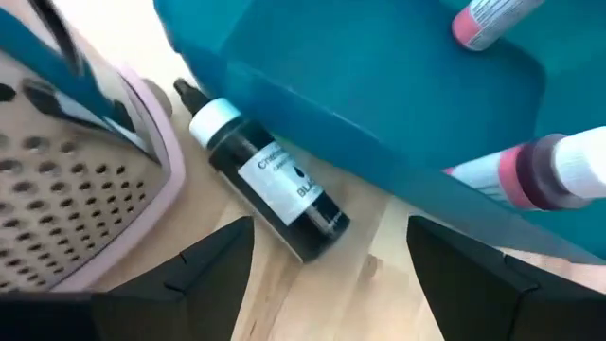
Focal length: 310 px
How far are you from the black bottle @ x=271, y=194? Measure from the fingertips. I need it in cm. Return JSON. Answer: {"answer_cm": 5.2}
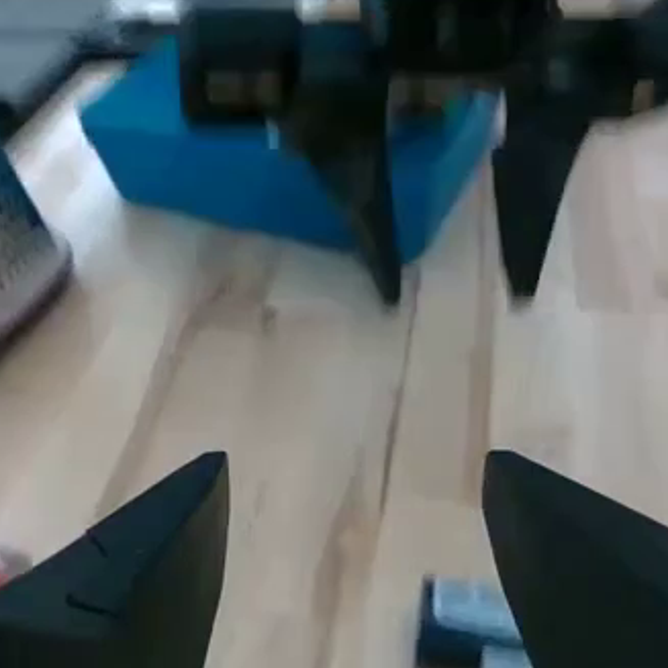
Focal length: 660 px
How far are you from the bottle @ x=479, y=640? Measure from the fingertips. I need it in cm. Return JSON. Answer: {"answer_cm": 14.2}
